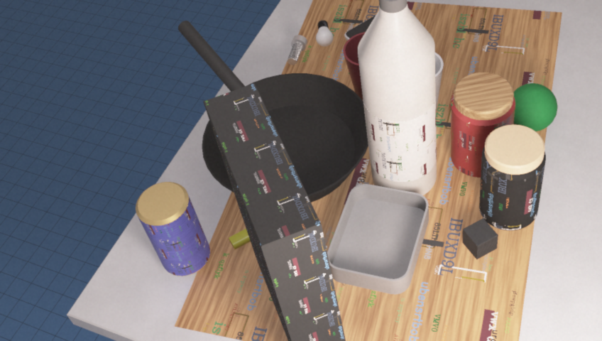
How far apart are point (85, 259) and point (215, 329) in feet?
3.268

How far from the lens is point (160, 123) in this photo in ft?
6.976

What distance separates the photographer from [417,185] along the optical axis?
102.6 cm

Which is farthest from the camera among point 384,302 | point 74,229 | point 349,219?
point 74,229

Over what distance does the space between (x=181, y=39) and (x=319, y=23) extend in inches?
45.34

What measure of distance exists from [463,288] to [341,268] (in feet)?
0.489

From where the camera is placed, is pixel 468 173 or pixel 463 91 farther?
pixel 468 173

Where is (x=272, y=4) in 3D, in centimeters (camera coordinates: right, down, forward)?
(-8.8, -50.6, 238.6)

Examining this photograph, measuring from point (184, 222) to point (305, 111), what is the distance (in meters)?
0.311

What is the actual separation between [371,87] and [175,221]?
11.04 inches

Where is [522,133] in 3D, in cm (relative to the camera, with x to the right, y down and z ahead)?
(26.1, -4.3, 92.4)

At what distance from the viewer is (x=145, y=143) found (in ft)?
6.852

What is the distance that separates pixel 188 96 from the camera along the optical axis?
2.180m

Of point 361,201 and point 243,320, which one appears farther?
point 361,201

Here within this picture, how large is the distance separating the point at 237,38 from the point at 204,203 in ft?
4.238

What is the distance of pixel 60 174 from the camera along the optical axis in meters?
2.060

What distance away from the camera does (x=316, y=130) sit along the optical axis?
3.753 feet

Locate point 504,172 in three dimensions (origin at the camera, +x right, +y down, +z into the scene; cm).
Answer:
(23.6, 0.2, 90.7)

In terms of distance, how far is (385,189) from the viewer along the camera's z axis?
102.4 centimetres

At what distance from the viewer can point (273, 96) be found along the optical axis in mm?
1178

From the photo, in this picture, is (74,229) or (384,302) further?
(74,229)

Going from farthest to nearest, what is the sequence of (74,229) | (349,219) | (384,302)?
(74,229)
(349,219)
(384,302)

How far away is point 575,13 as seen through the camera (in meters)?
1.230
